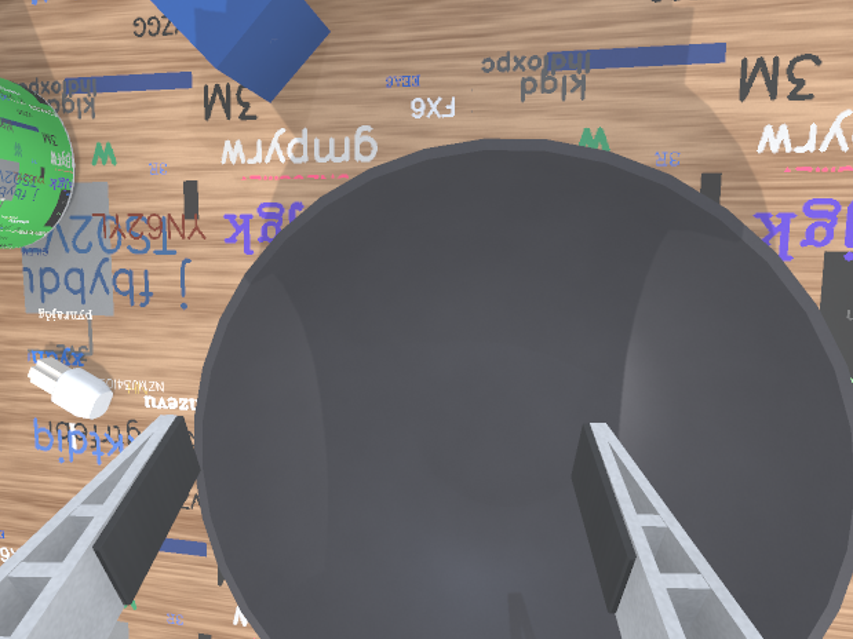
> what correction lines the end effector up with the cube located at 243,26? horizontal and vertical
5.5cm left, 7.2cm up.
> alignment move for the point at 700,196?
7.6cm right, 3.7cm up.
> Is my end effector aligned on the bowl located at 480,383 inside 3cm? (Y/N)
N.
